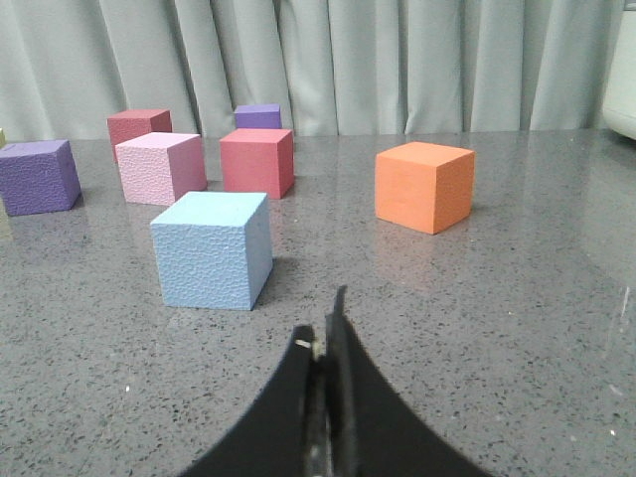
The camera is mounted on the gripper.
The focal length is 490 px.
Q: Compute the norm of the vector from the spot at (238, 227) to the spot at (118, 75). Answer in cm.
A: 59.4 cm
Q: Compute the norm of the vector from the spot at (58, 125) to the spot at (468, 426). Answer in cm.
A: 79.8 cm
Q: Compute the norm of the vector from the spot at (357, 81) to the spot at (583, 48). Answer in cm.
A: 31.8 cm
